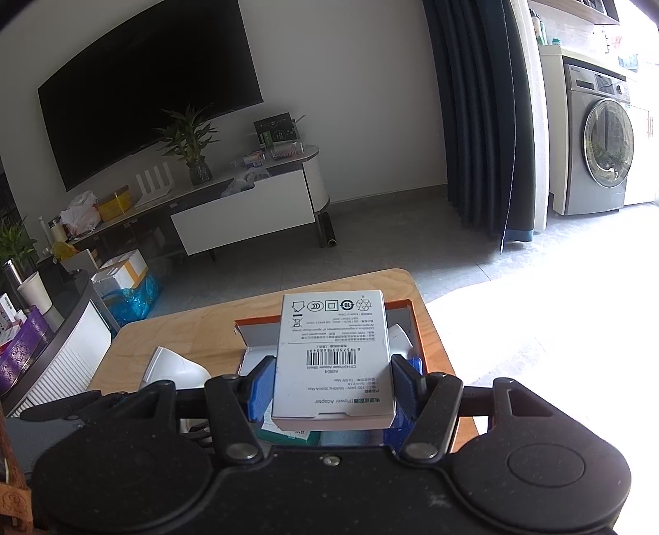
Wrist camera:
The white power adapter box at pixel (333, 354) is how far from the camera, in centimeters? 12.8 cm
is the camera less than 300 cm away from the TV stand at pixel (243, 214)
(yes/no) yes
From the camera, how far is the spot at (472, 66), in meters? 0.856 m
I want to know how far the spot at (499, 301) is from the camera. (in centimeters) 90.7 cm
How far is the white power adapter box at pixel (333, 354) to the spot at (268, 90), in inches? 61.0 in
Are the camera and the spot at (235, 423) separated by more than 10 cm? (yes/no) no
